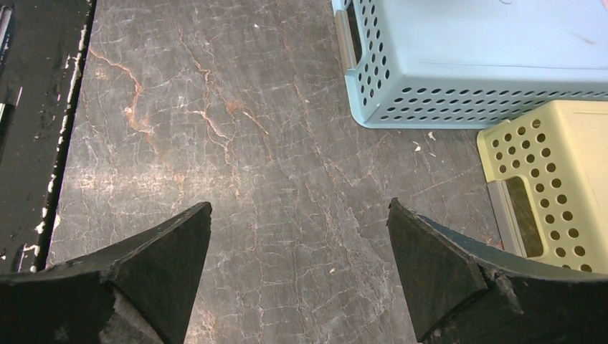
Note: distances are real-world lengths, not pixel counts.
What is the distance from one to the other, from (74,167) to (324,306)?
0.24m

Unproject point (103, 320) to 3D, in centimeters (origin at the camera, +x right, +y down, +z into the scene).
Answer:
(-4.5, 3.3, 6.9)

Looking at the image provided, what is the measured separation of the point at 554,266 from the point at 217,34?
340 mm

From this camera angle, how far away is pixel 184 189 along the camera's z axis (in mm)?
269

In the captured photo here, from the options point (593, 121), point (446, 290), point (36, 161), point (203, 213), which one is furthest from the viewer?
point (593, 121)

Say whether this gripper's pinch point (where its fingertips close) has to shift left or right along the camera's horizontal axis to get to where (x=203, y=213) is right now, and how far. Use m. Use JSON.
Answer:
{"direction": "left", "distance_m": 0.042}

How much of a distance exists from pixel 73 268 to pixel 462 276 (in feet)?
0.32

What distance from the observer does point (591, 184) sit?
25.3cm

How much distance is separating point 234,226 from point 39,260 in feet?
0.48

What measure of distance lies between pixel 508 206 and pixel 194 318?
0.31 meters

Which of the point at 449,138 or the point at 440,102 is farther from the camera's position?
the point at 449,138

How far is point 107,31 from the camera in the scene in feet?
0.99

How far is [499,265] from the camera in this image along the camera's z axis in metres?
0.07

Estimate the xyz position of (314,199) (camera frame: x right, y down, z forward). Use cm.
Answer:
(1.1, 2.5, 29.0)

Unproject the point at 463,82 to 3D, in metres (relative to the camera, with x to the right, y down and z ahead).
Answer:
(0.141, -0.080, 0.269)

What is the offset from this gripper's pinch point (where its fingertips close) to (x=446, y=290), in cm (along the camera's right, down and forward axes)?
(4.4, 1.8, -6.0)

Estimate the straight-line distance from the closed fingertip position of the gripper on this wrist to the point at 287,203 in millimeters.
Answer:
135

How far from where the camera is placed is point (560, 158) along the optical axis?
0.27 meters

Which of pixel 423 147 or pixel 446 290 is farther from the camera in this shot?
pixel 423 147

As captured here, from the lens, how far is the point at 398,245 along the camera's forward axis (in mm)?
133

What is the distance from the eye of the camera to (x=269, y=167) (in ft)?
0.96

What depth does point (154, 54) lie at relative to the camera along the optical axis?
306 mm

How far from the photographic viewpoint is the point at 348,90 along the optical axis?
1.095ft

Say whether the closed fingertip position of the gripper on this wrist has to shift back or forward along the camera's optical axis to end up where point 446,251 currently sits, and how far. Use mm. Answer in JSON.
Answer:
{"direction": "back", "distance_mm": 60}

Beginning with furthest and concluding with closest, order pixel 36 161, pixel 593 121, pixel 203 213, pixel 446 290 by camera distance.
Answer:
pixel 593 121 → pixel 36 161 → pixel 203 213 → pixel 446 290

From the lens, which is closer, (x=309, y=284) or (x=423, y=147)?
(x=309, y=284)

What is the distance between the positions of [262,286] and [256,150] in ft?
0.40
